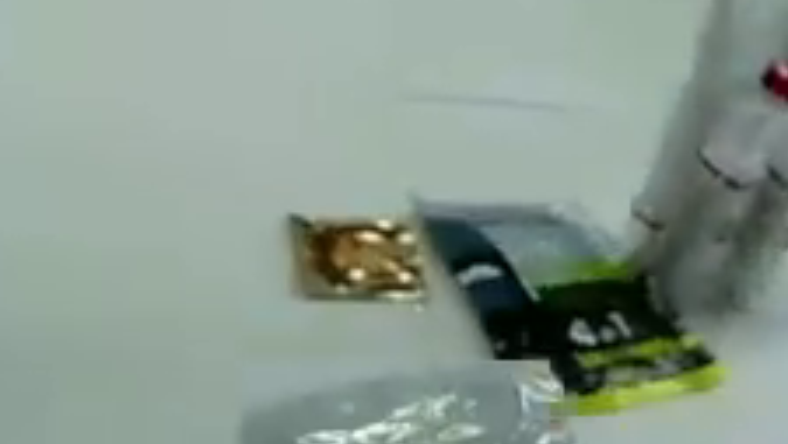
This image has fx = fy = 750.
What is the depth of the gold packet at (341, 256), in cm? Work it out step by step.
Actual span: about 6.6 cm
Opposite edges: (292, 256), (425, 256)
Span in pixels = 425 - 292 = 133 px
Distance from the camera = focal length * actual span / span in pixels = 750 * 6.6 / 133 = 37.2 cm
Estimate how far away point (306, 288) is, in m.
0.331
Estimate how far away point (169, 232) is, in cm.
34.4
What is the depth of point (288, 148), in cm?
43.6
